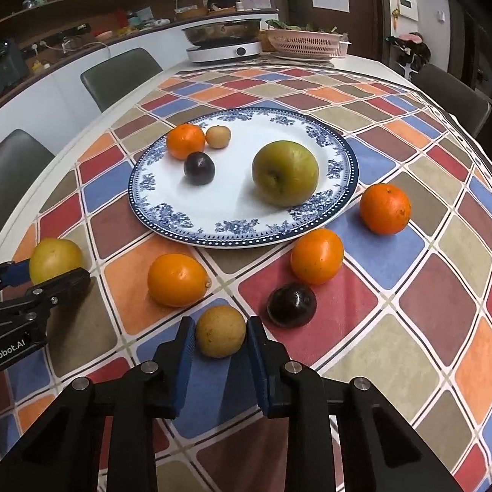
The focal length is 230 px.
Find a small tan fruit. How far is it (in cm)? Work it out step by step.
Location: (221, 325)
Endpoints: (220, 305), (220, 357)
Span in the image = 357 - 305 = 52 px
Real span ~ 2.7 cm
Depth = focal length * real span / span in the image = 230 * 2.7 / 52 = 11.9 cm
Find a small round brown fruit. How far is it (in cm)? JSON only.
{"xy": [217, 135], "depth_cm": 20.8}
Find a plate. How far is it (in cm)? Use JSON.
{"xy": [224, 212], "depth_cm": 17.5}
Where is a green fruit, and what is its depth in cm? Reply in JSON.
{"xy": [285, 170], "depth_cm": 14.0}
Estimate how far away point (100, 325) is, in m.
0.149
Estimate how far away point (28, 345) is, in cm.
8.7
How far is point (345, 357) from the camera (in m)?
0.111
